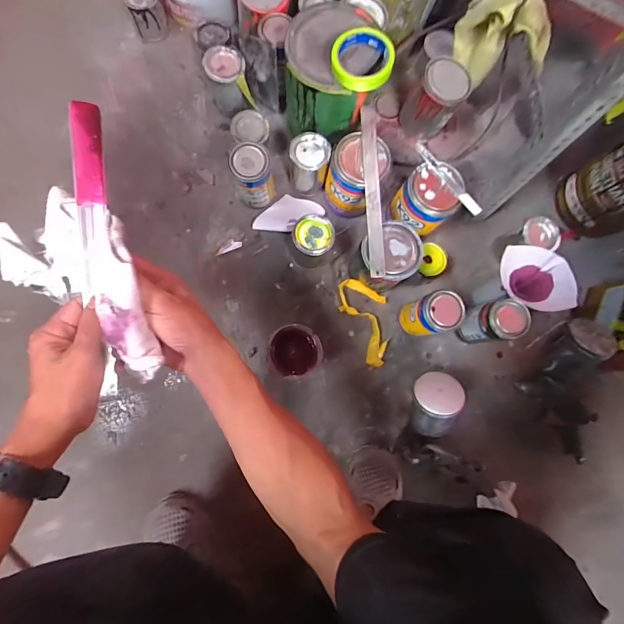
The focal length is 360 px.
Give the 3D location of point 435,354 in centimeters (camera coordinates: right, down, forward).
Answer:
(24.0, 8.2, 69.9)

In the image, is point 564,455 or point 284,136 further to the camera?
point 284,136

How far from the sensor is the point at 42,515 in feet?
1.981

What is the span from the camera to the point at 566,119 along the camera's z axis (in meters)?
0.496

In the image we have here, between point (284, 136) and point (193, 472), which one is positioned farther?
point (284, 136)

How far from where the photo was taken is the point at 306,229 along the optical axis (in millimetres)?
633

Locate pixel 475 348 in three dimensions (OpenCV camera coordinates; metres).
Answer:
(0.326, 0.073, 0.714)

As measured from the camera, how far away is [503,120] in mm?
760

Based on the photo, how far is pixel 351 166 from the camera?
61.5 cm

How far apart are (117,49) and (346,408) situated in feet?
2.906

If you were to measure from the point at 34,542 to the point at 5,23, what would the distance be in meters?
0.983

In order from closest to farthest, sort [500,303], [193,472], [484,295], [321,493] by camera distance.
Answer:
[321,493] < [500,303] < [193,472] < [484,295]

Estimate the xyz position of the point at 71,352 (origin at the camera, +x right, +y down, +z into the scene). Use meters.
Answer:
(-0.206, 0.035, 0.308)

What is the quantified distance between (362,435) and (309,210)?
44.6cm

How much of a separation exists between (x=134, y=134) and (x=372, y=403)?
720mm

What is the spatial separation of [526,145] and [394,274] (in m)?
0.284

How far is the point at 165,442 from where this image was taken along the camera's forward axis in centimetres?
64.3

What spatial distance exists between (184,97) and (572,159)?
0.775 metres

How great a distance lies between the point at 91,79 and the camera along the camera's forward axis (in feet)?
2.421

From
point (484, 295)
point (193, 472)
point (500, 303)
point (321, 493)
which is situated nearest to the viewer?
point (321, 493)

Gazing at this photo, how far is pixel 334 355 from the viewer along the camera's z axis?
2.290 feet

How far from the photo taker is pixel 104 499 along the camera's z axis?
602mm
